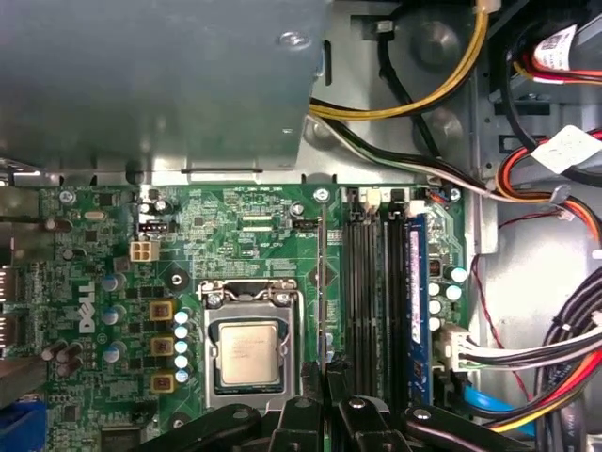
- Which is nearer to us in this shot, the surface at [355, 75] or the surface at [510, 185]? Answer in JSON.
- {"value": "surface at [510, 185]"}
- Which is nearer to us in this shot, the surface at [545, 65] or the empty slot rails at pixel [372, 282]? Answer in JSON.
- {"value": "surface at [545, 65]"}
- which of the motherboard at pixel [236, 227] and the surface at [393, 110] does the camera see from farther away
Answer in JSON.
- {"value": "motherboard at pixel [236, 227]"}
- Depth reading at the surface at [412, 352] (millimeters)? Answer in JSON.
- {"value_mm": 184}
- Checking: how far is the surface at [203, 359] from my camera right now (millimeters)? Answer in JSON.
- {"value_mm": 190}
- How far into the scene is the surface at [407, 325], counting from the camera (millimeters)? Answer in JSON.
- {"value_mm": 187}
